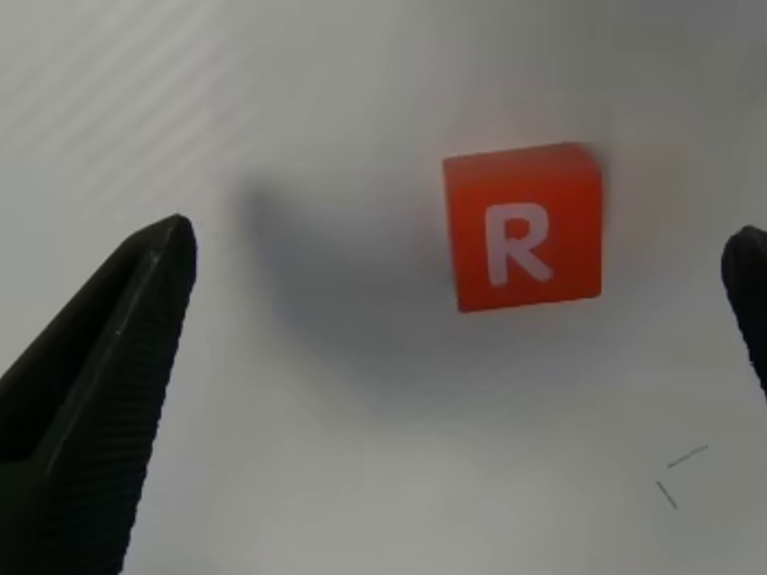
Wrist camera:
Judging by the image, how wide do you think the block at (526, 194) is? Roughly is fine. Reply in plain English.

Just about 3 centimeters.

Camera-to-block at (526, 194) range? Roughly is fine. Reply in plain English.

Roughly 13 centimeters.

